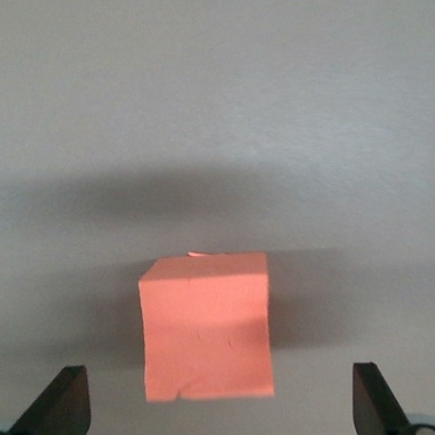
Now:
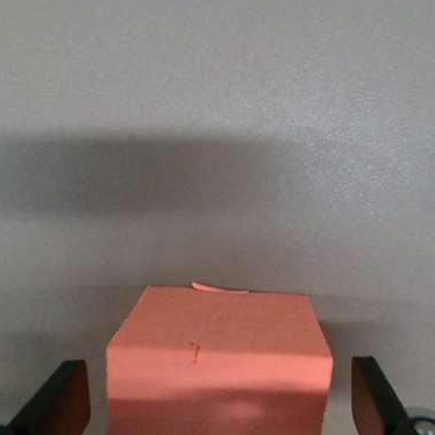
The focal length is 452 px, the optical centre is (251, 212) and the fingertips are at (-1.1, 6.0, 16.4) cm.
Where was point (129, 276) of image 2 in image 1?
[145, 253]
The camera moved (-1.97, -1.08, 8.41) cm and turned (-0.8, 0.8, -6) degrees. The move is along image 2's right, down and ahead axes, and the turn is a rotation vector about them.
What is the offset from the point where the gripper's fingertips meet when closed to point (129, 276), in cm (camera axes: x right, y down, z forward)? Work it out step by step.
Same point in image 1: (145, 253)
Lens distortion: small
With the camera's turn undone = (145, 253) rotated by (0.8, -0.8, 6) degrees = (135, 235)
Shift in y = 235 - 276 = -41 px
Pixels from centre = 235 - 212 = 23 px
Depth = (focal length * move down - pixels from centre * move ahead) / shift = (452 * (-1.08) - 23 * 8.41) / (-41) = (-488.16 - 193.43) / (-41) = -681.59 / (-41) = 16.6 cm
Right of the camera = (x - centre x) * depth / focal length = (129 - 251) * 16.6 / 452 = -4.5 cm
Down from the camera = (y - centre y) * depth / focal length = (276 - 212) * 16.6 / 452 = 2.4 cm
From the fingertips = (right, down, depth) - fingertips = (-4.5, 2.4, 16.6) - (-1.1, 6.0, 16.4) = (-3.4, -3.6, 0.2) cm
If I closed now, would that point be between the fingertips? no
